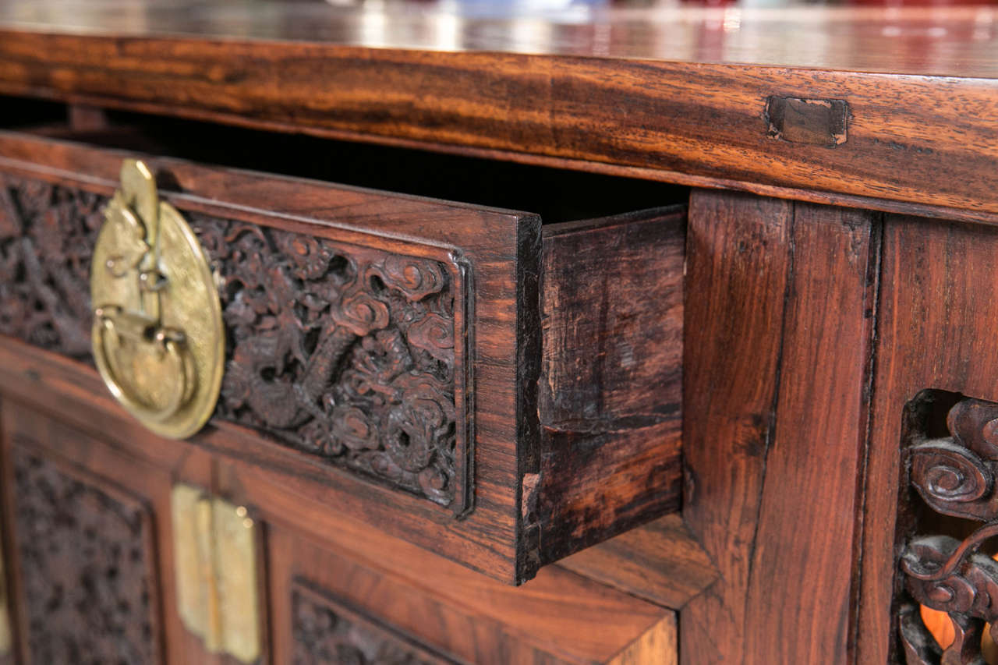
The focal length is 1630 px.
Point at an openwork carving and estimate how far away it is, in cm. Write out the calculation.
Location: (341, 352)
Edges: (202, 217), (457, 482)
Apparent span = √((457 − 202)² + (482 − 217)²) = 368 px
Actual span ≈ 11.3 cm
Depth = focal length × actual span ÷ apparent span = 1630 × 11.3 ÷ 368 = 50.1 cm
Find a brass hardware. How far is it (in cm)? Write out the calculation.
Location: (156, 312)
Edges: (130, 160), (178, 437)
Apparent span = √((178 − 130)² + (437 − 160)²) = 281 px
Actual span ≈ 9.7 cm
Depth = focal length × actual span ÷ apparent span = 1630 × 9.7 ÷ 281 = 56.3 cm
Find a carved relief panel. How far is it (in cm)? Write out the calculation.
Location: (84, 567)
Edges: (20, 445), (118, 661)
Apparent span = √((118 − 20)² + (661 − 445)²) = 237 px
Actual span ≈ 11.3 cm
Depth = focal length × actual span ÷ apparent span = 1630 × 11.3 ÷ 237 = 77.7 cm
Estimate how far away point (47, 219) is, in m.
0.621
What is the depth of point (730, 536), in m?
0.500
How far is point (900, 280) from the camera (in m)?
0.449
